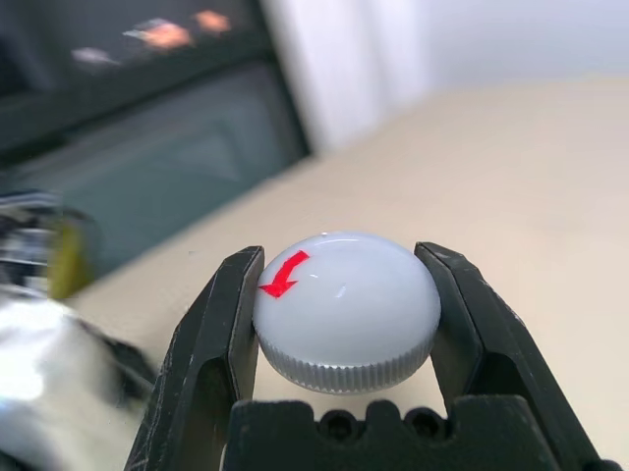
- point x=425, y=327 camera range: 9.7 centimetres
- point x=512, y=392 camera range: 7.8 centimetres
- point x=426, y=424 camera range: 6.5 centimetres
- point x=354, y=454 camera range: 5.7 centimetres
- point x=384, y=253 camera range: 11.5 centimetres
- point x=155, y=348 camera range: 47.5 centimetres
